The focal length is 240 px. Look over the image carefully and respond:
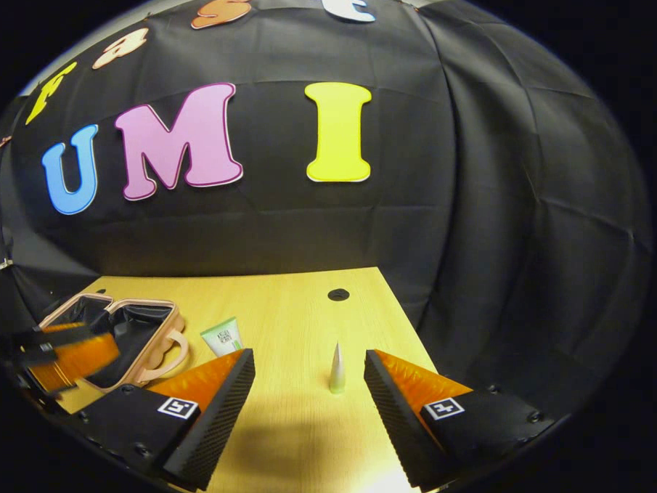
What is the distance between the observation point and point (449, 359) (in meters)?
0.690

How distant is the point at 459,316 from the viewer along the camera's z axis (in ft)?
2.165

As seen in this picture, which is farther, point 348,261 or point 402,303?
point 402,303

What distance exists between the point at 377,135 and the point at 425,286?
57.0 centimetres

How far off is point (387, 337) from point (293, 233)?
0.376 m

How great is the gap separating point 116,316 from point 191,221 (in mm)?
368

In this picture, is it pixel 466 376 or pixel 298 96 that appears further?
pixel 466 376

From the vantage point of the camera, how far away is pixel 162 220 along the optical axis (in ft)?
1.724

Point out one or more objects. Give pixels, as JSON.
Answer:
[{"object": "yellow wooden table", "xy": [290, 433]}]

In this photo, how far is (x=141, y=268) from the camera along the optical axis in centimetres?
60.1

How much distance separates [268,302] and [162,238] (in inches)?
15.17

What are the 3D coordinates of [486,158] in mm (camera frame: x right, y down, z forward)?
(451, -278, 499)

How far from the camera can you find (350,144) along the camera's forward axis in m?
0.524

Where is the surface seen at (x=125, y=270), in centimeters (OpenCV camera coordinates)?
(-73.0, 9.5, 60.6)

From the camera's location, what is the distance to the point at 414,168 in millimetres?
581

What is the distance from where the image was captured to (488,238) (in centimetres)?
55.5

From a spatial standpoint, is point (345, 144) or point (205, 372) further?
point (345, 144)

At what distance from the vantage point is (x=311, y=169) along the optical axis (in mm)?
540
